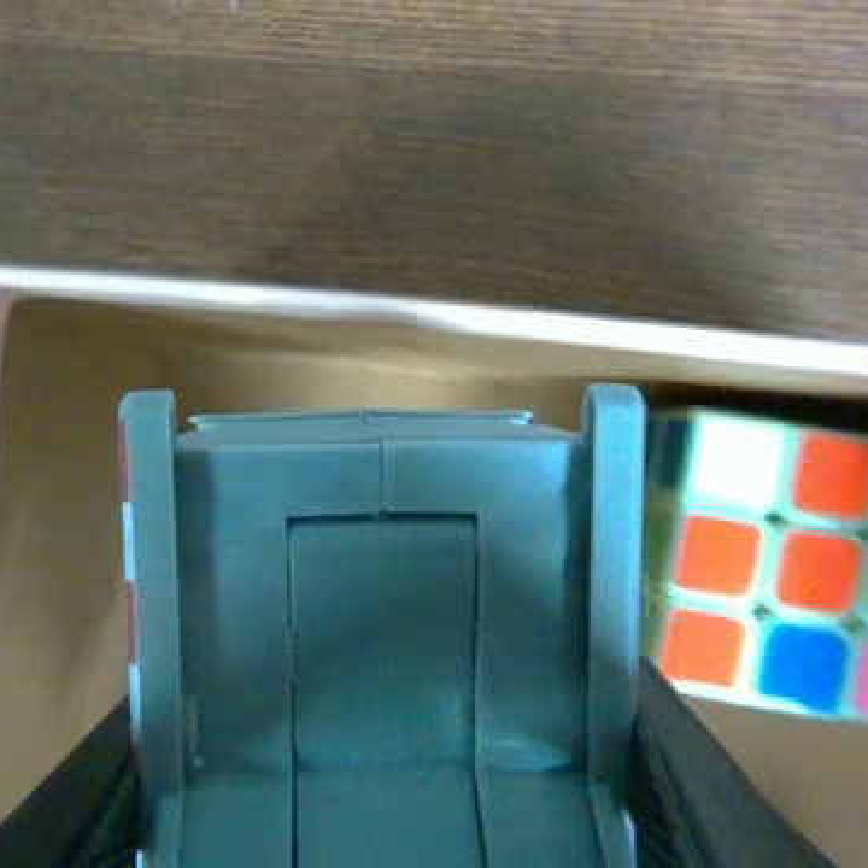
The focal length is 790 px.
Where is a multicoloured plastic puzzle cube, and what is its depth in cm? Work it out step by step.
Location: (811, 591)
Endpoints: (779, 707), (819, 431)
Apparent size = √((819 - 779)² + (707 - 431)²) = 279 px
Actual size ≈ 5.5 cm
Distance from the camera = focal length · actual size / apparent size = 790 · 5.5 / 279 = 15.6 cm
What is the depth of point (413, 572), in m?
0.078
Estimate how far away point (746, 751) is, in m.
0.205
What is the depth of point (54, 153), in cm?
22.2
